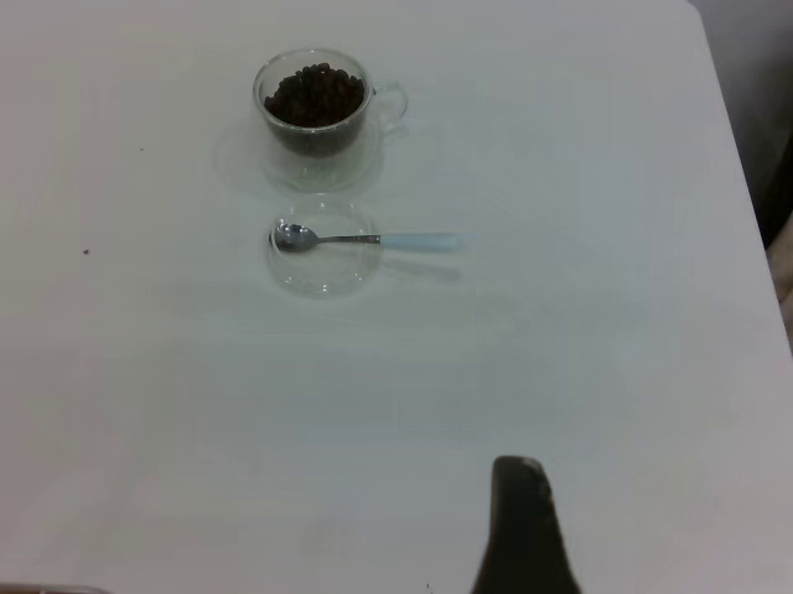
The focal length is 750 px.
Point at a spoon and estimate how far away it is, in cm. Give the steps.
Position in the image: (293, 238)
Edges: (270, 235), (456, 249)
Span in the image = √((456 - 270)² + (249 - 235)²) = 187 px
True span ≈ 14.1 cm
Depth = focal length · true span / span in the image = 750 · 14.1 / 187 = 56.6 cm
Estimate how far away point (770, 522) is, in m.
0.466
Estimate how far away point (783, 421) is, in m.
0.500
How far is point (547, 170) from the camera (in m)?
0.616
